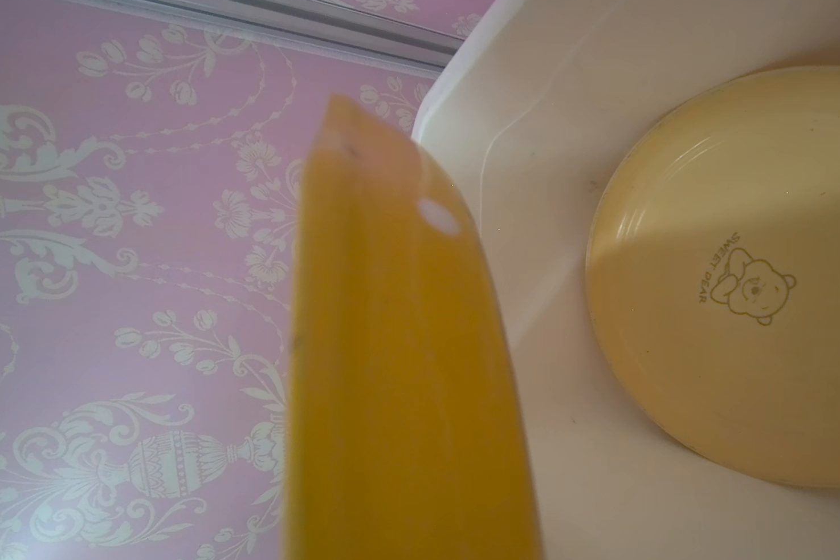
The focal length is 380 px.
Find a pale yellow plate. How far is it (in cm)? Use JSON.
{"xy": [796, 279], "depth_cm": 19.8}
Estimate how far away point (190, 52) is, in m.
0.415
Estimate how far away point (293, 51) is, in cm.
45.7
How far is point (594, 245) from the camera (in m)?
0.281
